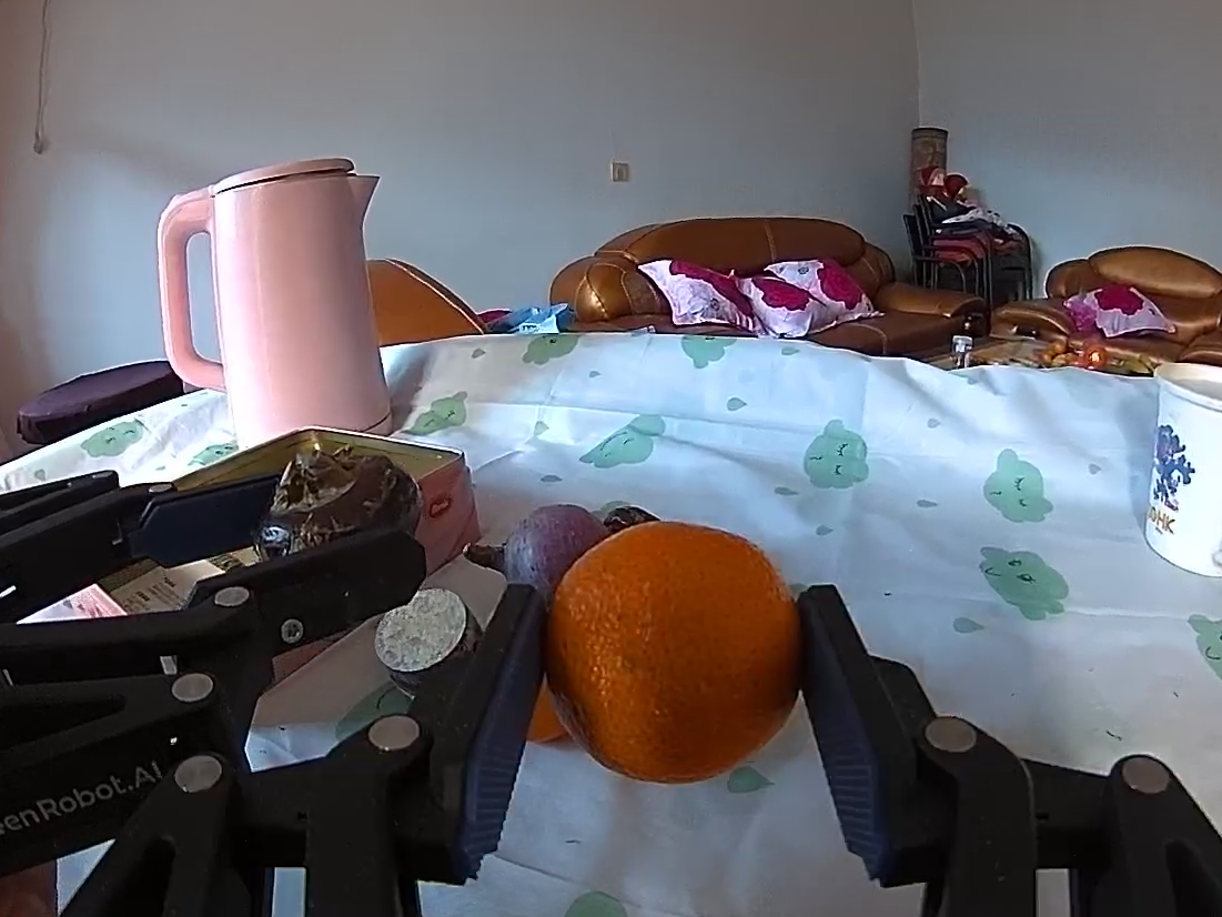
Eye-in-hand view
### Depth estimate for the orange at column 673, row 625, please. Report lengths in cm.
10.2 cm

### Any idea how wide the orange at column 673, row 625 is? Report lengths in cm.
4.2 cm

